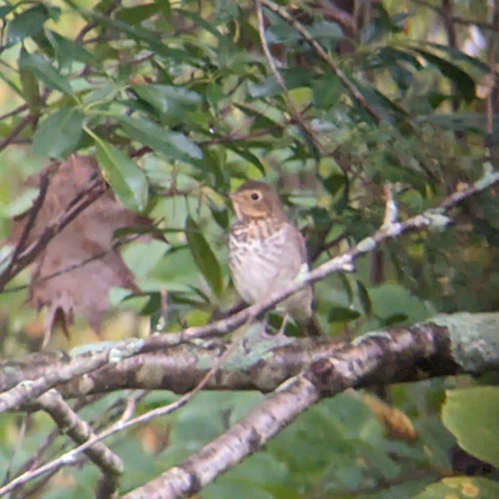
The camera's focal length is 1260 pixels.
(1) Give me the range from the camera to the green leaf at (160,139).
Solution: 31.1 inches.
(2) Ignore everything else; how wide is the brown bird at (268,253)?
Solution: 2.7 inches.
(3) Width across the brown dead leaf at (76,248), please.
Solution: 5.1 inches.
